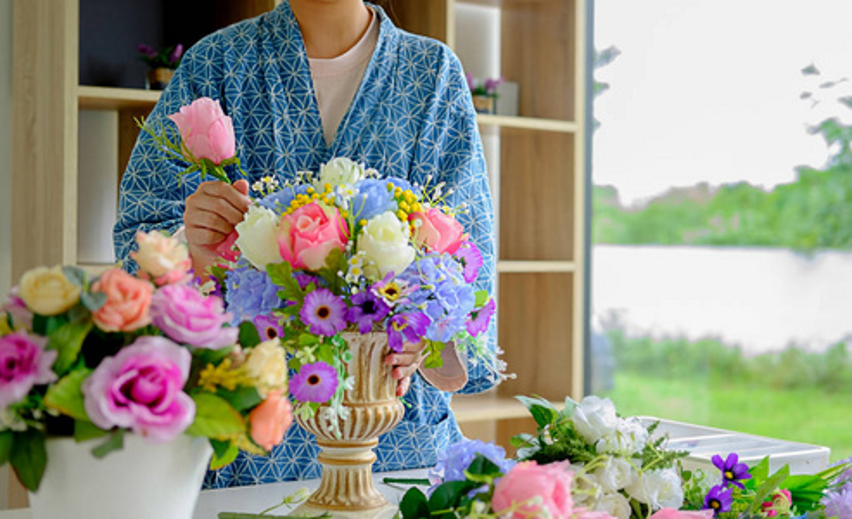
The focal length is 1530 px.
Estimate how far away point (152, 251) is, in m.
1.372
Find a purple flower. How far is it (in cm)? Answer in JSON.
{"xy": [142, 390], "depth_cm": 131.4}
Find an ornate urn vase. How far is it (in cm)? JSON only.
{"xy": [356, 431], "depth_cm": 171.9}
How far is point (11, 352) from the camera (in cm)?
131.3
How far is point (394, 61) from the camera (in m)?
2.301
